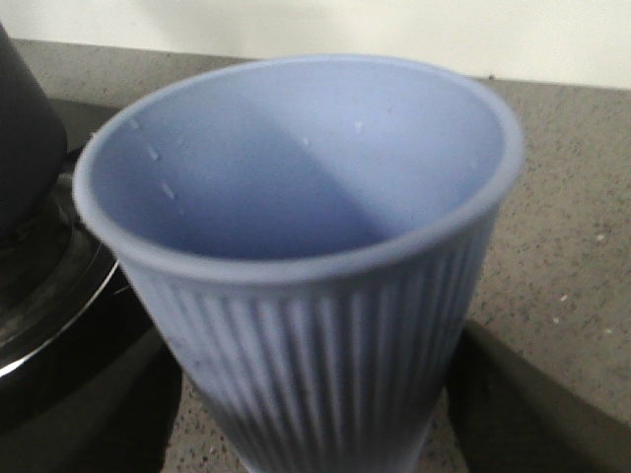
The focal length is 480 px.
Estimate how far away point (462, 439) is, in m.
0.109
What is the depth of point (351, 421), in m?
0.088
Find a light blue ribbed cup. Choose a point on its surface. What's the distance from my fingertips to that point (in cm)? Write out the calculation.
Where the fingertips would meet: pixel (322, 357), depth ≈ 11.7 cm
Light blue ribbed cup: pixel (294, 209), depth ≈ 13.9 cm
Forward = object depth − fingertip depth = 13.9 − 11.7 = 2.2 cm
Right of the fingertips ≈ -0.8 cm
Down from the fingertips ≈ -3.7 cm
Total distance = √(forward² + right² + down²) = √(2.2² + (-0.8)² + (-3.7)²) = 4.4 cm
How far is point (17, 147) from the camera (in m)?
0.218
